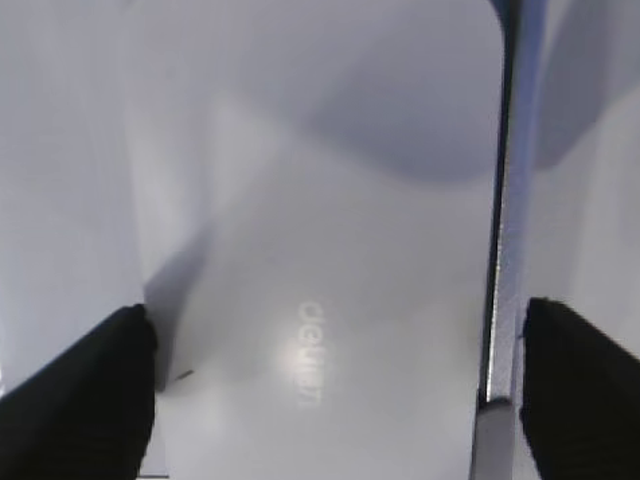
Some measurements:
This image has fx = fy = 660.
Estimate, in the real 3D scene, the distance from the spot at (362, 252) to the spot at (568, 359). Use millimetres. Going straight from the spot at (362, 252) to the spot at (568, 359) covers 38 mm.
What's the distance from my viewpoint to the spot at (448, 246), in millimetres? The range from the camera to the spot at (448, 246) is 115 mm.
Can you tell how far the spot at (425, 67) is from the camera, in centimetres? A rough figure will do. The range from the camera to the spot at (425, 67) is 11 cm.
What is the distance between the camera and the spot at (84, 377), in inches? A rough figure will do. Seen from the camera, the spot at (84, 377) lies at a depth of 4 in.
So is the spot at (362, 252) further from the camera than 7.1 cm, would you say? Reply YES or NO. YES
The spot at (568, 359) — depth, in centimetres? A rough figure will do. The spot at (568, 359) lies at roughly 10 cm from the camera.
